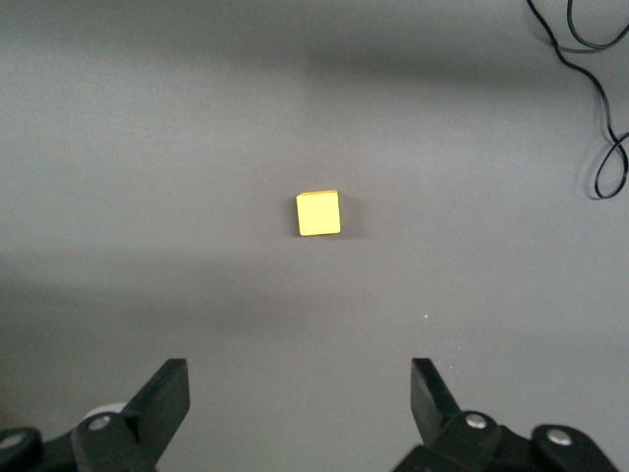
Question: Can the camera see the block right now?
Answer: Yep

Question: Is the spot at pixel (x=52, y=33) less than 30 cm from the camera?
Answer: Nope

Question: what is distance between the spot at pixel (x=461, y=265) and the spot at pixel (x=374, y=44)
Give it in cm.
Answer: 31.0 cm

